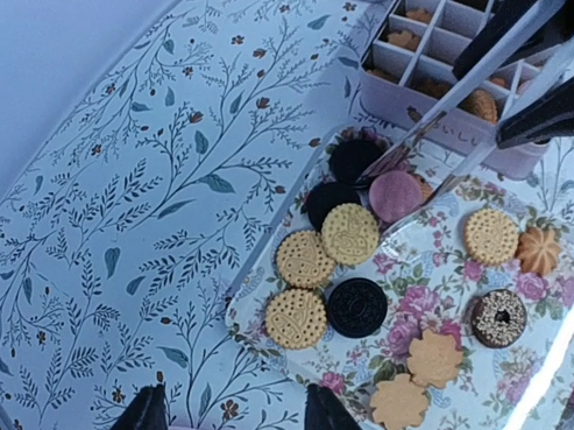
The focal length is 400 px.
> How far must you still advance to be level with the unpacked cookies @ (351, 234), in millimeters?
I'd say 196mm.
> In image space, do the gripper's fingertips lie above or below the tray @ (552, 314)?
In the image, the gripper's fingertips are below the tray @ (552, 314).
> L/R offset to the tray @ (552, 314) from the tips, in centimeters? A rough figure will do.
Something like 25cm to the right.
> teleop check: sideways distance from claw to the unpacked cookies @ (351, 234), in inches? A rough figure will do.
Maybe 4in to the right.
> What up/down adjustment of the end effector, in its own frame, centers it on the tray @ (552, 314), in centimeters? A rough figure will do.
The gripper should go 9cm down.
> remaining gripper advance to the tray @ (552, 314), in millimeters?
I'd say 115mm.
